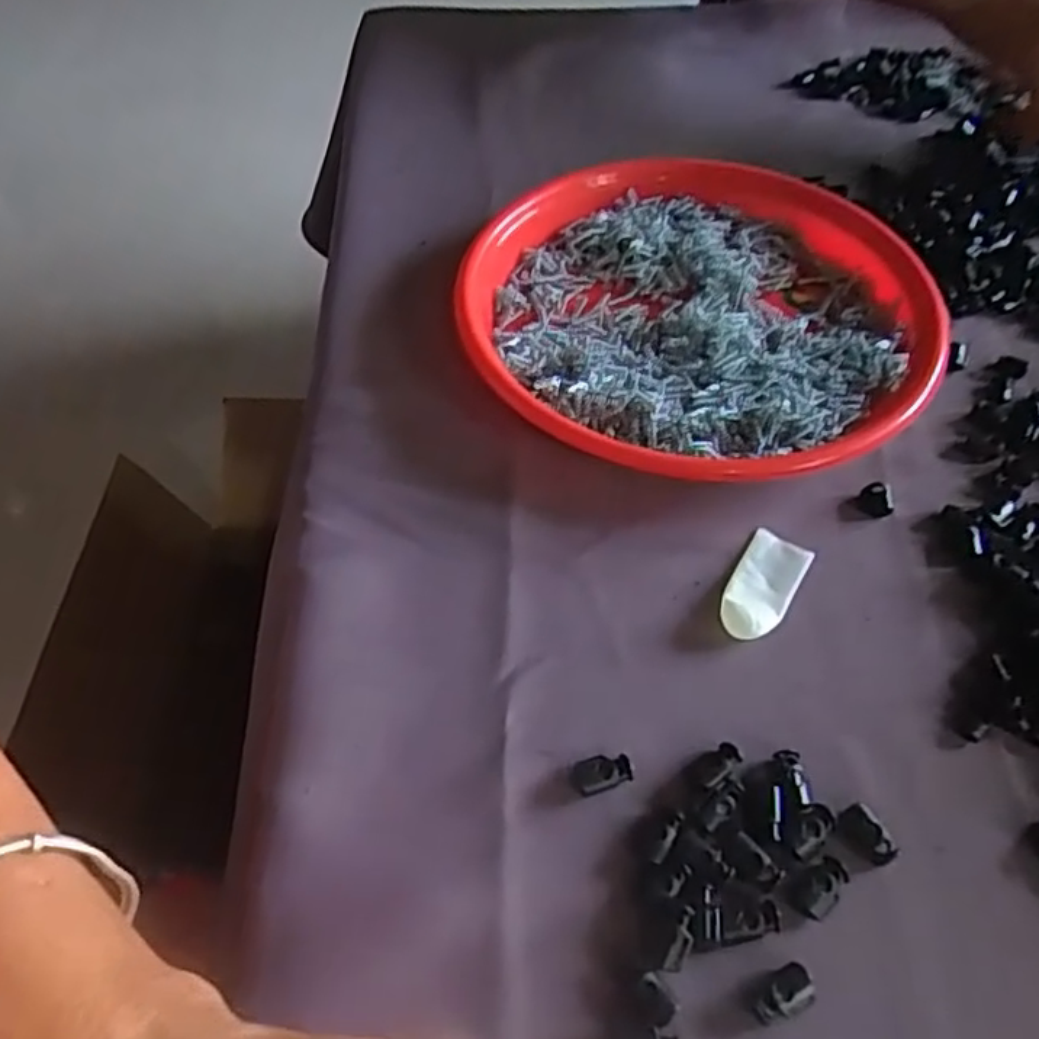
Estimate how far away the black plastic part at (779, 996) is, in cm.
27.3
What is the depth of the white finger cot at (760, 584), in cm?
36.3
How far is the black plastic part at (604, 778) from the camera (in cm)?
31.7
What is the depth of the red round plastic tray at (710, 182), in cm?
45.2
